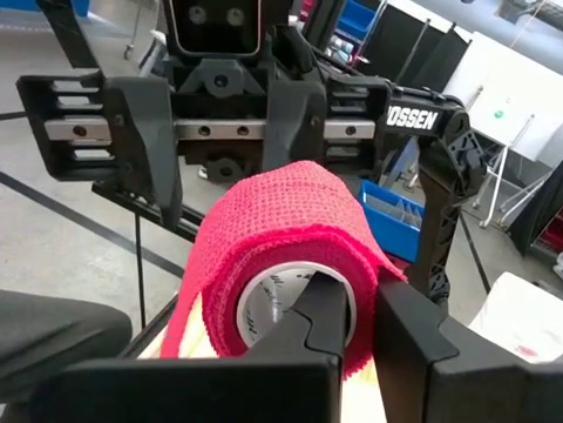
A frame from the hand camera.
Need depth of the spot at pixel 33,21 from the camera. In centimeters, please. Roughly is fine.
348 cm

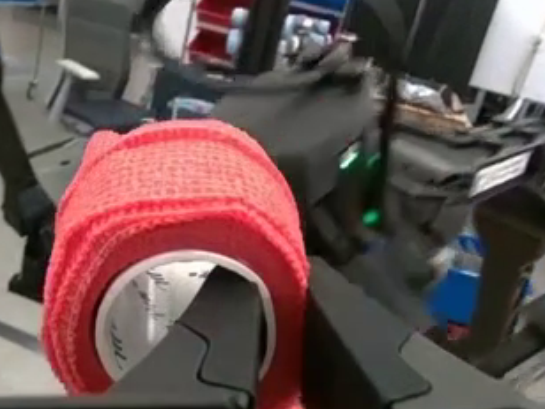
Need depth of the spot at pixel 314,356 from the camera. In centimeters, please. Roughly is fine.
9 cm

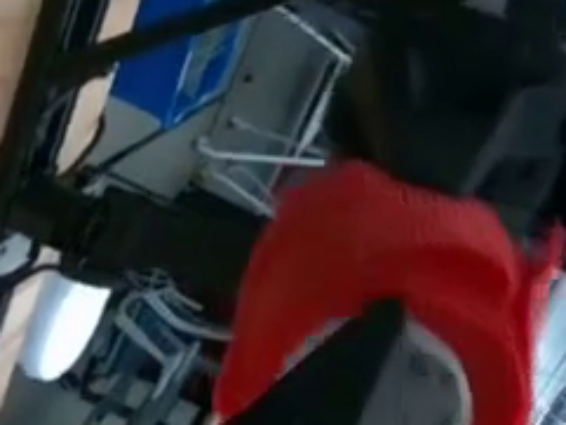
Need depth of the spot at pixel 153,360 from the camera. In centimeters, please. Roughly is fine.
394 cm

